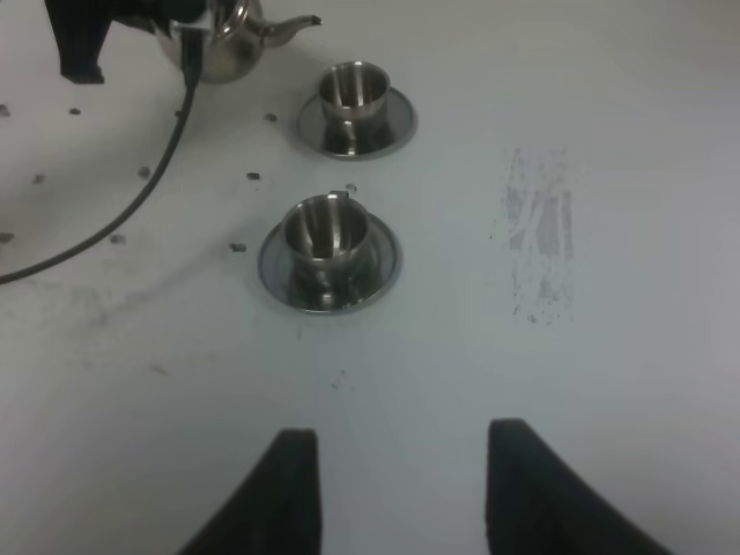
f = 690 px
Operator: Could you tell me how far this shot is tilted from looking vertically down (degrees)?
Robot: Around 40°.
